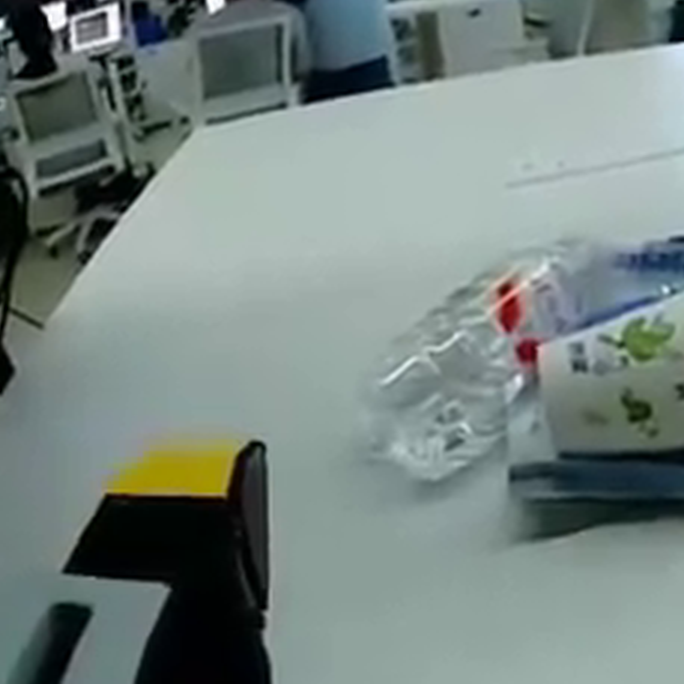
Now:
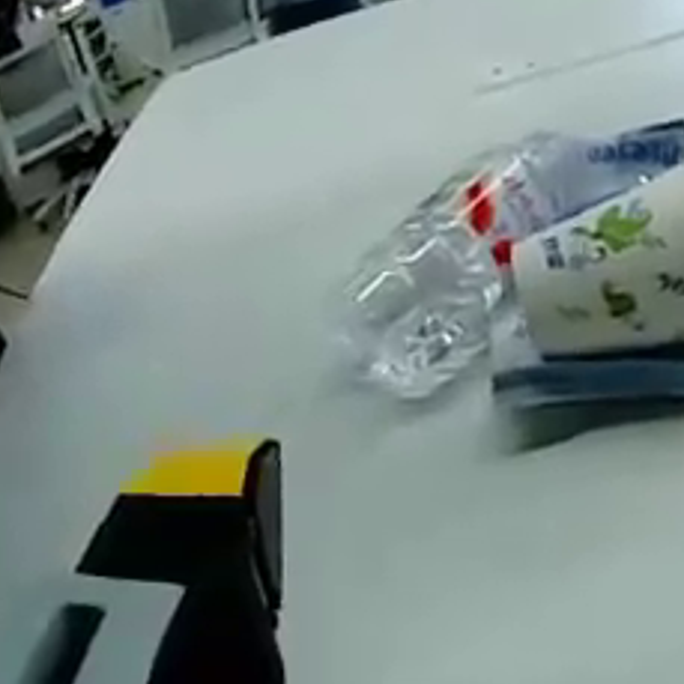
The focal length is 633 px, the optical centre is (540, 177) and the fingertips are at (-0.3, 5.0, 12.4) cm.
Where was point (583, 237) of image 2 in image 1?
[608, 345]
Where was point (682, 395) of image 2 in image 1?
out of view
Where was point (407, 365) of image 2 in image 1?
[426, 449]
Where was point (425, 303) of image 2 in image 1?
[445, 390]
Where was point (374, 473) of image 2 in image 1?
[387, 548]
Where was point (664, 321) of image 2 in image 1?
[677, 429]
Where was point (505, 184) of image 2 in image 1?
[533, 286]
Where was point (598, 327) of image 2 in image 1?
[616, 431]
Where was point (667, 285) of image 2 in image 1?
[683, 395]
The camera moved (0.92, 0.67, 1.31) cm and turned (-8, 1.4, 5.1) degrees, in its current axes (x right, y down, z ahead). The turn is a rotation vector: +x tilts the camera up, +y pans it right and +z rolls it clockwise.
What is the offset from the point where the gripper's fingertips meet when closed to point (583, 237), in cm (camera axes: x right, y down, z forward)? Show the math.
In image 1: (608, 345)
Lens distortion: too large to triangulate
Estimated depth ≈ 23.7 cm
Right of the camera = (x − centre x) × depth / focal length = (583 − 540) × 23.7 / 633 = 1.6 cm
Down from the camera = (y − centre y) × depth / focal length = (237 − 177) × 23.7 / 633 = 2.2 cm
Offset = (right, down, depth) − fingertips = (1.6, 2.2, 23.7) − (-0.3, 5.0, 12.4) = (1.9, -2.8, 11.3) cm
If I closed now, would that point be between the fingertips? no
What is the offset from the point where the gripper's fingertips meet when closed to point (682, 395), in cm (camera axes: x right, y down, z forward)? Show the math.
In image 1: out of view, so can't triangulate
Estimated depth ≈ 23.0 cm
Right of the camera ≈ 5.5 cm
Down from the camera ≈ 8.4 cm
Offset = (right, down, depth) − fingertips = (5.5, 8.4, 23.0) − (-0.3, 5.0, 12.4) = (5.8, 3.4, 10.6) cm
If I closed now, would that point be between the fingertips? no
